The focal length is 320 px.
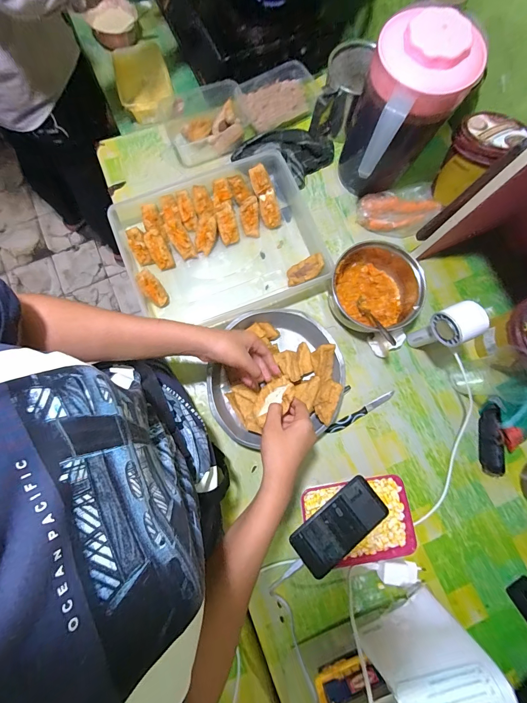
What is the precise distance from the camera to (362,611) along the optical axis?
55.8cm

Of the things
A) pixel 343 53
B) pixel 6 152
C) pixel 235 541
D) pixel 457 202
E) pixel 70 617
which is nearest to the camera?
pixel 70 617

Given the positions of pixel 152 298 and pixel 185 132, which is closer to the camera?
pixel 152 298

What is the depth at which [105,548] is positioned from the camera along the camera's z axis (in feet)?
0.617

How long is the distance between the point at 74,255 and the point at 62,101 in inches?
33.19

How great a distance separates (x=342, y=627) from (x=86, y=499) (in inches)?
21.89

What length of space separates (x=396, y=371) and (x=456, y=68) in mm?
474

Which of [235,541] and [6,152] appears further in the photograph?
[6,152]

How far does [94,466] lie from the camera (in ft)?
0.662

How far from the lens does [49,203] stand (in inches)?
54.72

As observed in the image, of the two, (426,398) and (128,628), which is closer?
(128,628)

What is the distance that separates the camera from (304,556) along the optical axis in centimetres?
51.3

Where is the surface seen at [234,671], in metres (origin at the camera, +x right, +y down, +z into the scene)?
(-0.049, 0.515, 0.548)

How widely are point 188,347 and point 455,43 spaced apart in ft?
1.801

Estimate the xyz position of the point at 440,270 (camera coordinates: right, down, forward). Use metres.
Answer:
(0.371, -0.174, 0.680)

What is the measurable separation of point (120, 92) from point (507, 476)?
3.983 feet

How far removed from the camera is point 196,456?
414 millimetres

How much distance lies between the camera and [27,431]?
0.183 meters

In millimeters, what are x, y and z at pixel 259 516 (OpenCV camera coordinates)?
(-5, 188, 380)

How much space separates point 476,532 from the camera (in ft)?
1.953

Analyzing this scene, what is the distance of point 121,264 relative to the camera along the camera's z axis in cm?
140.5

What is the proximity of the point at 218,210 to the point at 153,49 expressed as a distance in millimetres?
546

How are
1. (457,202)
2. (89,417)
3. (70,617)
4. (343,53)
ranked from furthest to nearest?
(343,53) → (457,202) → (89,417) → (70,617)
